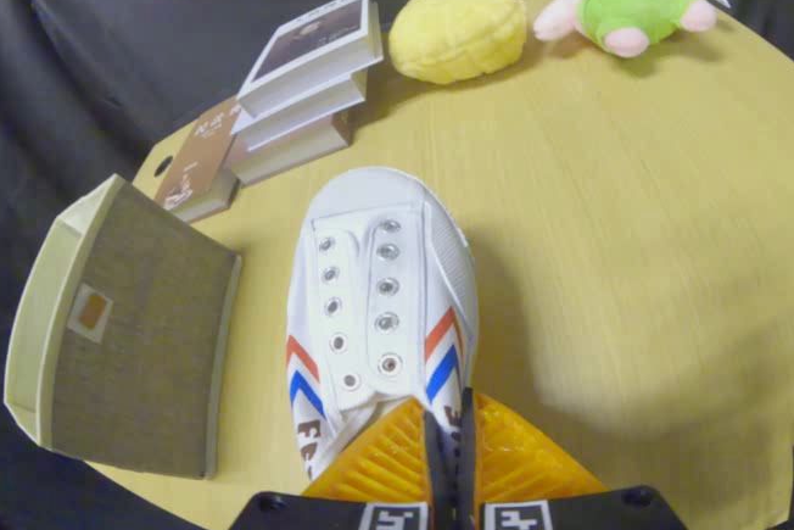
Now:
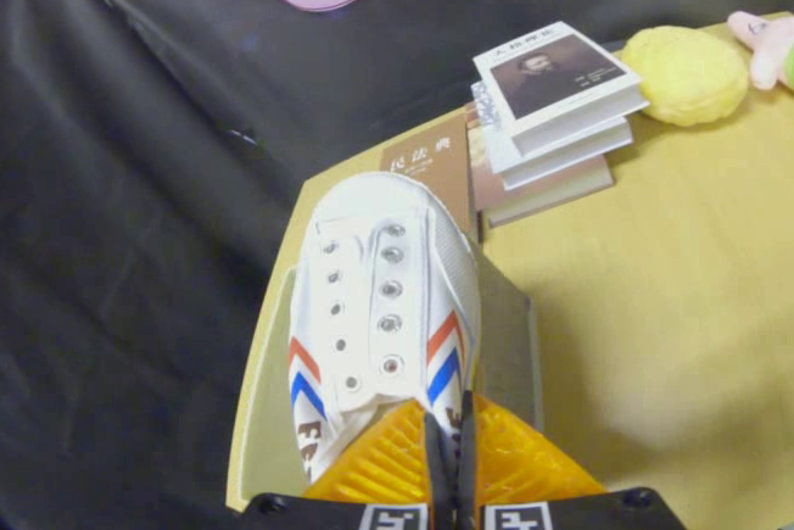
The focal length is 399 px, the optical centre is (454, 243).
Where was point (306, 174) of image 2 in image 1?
[159, 136]
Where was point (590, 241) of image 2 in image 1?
[300, 203]
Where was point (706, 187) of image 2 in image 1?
[428, 145]
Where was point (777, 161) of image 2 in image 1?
[528, 115]
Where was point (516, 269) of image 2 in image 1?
[242, 230]
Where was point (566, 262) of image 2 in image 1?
[276, 223]
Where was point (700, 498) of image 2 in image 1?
hidden
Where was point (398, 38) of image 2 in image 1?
[243, 9]
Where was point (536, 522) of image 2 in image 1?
on the gripper
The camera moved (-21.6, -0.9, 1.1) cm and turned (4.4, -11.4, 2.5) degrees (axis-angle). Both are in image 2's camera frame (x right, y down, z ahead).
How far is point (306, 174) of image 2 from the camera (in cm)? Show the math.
In image 1: (159, 136)
Lens distortion: too large to triangulate
Depth: about 102.7 cm
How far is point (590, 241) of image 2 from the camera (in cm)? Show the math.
In image 1: (300, 203)
Lens distortion: too large to triangulate
Depth: about 39.4 cm
